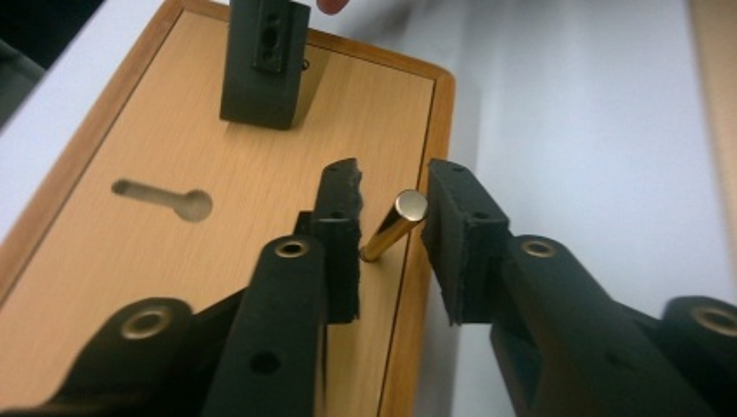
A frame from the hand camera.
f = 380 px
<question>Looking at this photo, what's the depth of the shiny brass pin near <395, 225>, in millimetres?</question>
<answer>The estimated depth of the shiny brass pin near <395, 225> from the camera is 92 millimeters.</answer>
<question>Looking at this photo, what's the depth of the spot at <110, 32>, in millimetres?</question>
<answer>In this image, the depth of the spot at <110, 32> is roughly 241 millimeters.</answer>
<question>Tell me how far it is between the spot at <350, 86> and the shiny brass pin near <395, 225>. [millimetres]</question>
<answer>The direct distance between the spot at <350, 86> and the shiny brass pin near <395, 225> works out to 73 millimeters.</answer>
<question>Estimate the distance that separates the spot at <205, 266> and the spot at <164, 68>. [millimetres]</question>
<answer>The spot at <205, 266> and the spot at <164, 68> sit about 78 millimeters from each other.</answer>
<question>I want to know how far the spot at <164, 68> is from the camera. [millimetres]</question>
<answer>Measured from the camera, the spot at <164, 68> is 133 millimeters away.</answer>
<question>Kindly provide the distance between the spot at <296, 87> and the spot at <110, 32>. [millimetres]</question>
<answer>Measured in 3D, the distance from the spot at <296, 87> to the spot at <110, 32> is 200 millimeters.</answer>
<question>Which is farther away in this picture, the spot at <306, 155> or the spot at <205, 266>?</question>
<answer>Comparing the spot at <205, 266> and the spot at <306, 155>, the more distant object is the spot at <306, 155>.</answer>
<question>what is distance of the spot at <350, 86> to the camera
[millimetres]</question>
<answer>The photo places the spot at <350, 86> at a depth of 143 millimeters.</answer>
